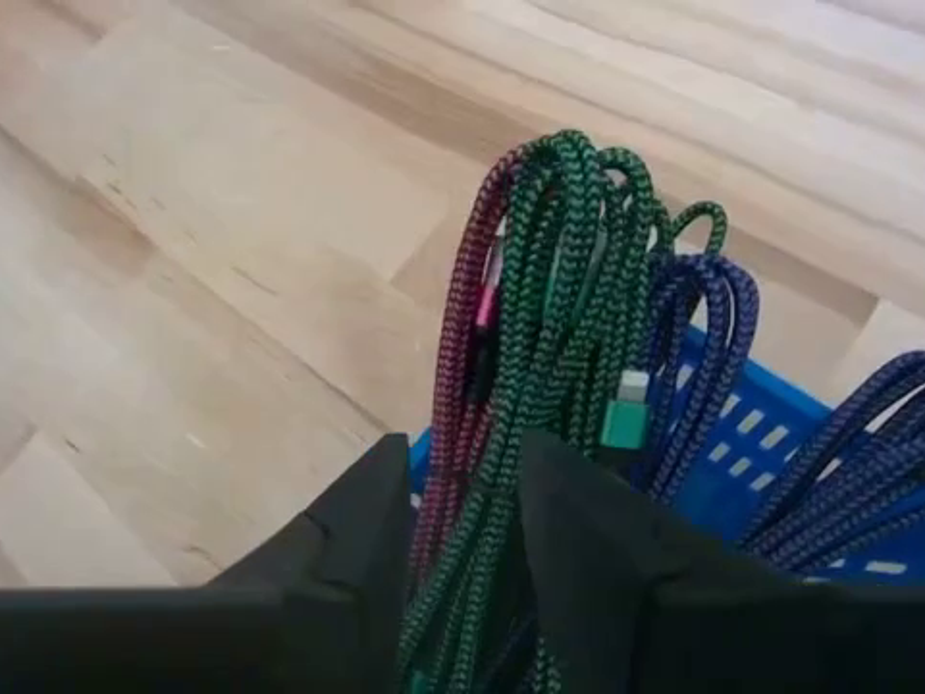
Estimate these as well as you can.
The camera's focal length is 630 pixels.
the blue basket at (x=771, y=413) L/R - right
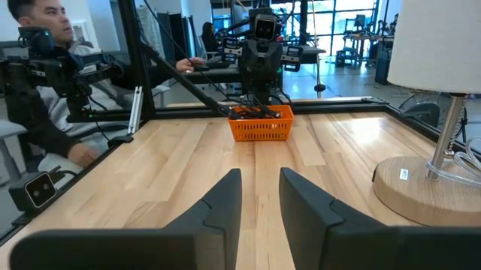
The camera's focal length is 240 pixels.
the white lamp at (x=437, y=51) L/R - right
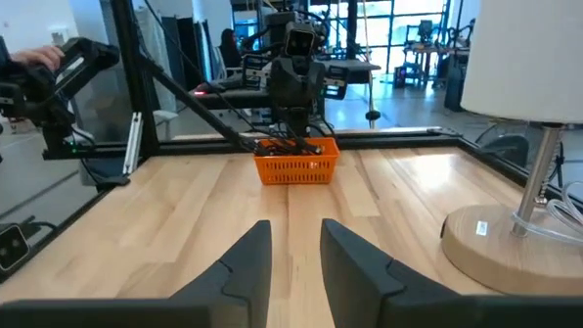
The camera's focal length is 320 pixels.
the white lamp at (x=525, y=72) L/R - right
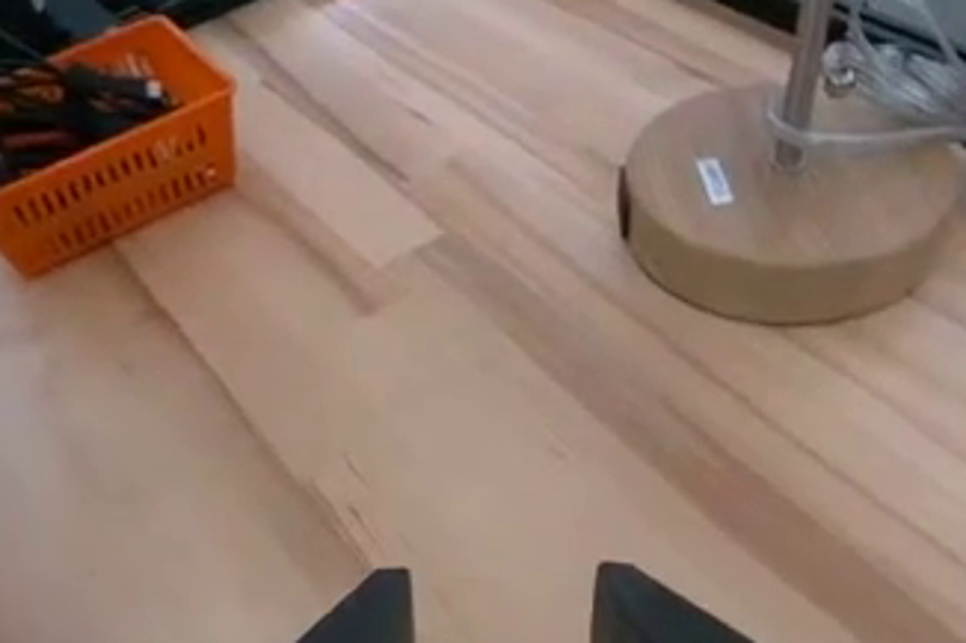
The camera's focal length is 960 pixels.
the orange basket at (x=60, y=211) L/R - left
